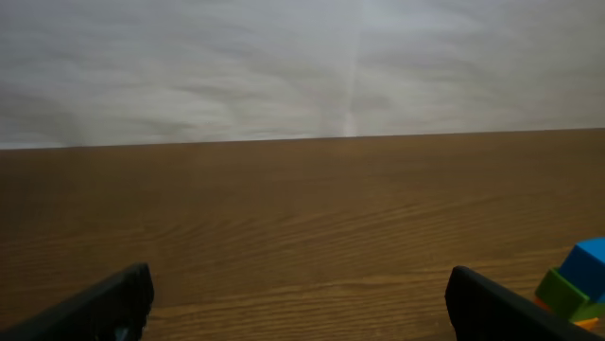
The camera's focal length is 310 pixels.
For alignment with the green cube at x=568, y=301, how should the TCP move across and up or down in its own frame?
Right 18.6 centimeters / down 10.3 centimeters
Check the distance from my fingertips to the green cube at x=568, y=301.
23.1 centimeters
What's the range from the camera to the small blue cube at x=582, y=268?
20.7 centimeters
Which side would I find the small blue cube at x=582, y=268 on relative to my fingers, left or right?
Right
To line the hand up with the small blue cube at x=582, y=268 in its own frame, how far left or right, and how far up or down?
Right 18.9 centimeters / down 7.7 centimeters
